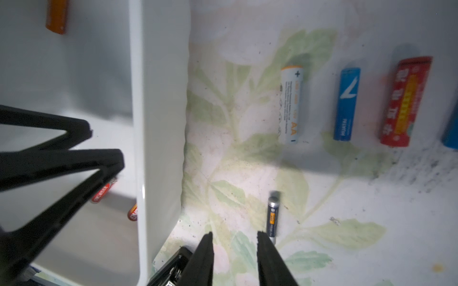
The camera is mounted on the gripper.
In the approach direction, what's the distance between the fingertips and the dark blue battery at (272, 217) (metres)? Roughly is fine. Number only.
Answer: 0.04
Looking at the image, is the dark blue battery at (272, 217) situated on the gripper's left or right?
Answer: right
